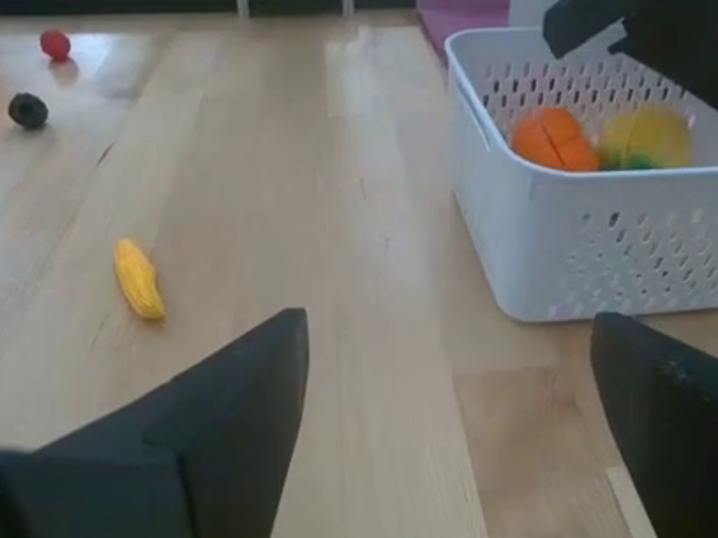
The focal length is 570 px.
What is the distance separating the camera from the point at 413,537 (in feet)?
0.626

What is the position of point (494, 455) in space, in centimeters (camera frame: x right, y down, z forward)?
(5.1, 7.0, 21.3)

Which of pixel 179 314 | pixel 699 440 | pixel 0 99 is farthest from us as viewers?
pixel 0 99

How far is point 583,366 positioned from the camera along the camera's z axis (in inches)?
9.60

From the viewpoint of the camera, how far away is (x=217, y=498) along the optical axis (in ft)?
0.232

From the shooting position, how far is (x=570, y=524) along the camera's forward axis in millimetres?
192

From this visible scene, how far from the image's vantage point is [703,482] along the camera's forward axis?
0.239 feet

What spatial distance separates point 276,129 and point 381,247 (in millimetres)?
152

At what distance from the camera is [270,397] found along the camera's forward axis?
8.8cm

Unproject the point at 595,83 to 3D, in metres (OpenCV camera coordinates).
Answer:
(0.140, -0.109, 0.324)

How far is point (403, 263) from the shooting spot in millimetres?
299

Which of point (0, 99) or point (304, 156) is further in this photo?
point (0, 99)

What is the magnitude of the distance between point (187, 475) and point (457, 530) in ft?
0.506

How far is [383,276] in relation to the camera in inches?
11.49

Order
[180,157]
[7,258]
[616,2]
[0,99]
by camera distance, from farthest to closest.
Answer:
[0,99]
[180,157]
[7,258]
[616,2]

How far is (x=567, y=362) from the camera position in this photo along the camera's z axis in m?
0.246

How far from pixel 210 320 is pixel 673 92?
11.56 inches

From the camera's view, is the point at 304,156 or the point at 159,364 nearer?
the point at 159,364

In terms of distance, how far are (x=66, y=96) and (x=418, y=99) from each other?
27.7 centimetres

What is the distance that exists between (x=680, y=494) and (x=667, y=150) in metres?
0.259

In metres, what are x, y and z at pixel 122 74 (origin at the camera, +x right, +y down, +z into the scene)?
(-0.199, -0.164, 0.489)

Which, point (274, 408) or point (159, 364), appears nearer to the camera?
point (274, 408)

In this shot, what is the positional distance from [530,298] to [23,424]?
0.209m
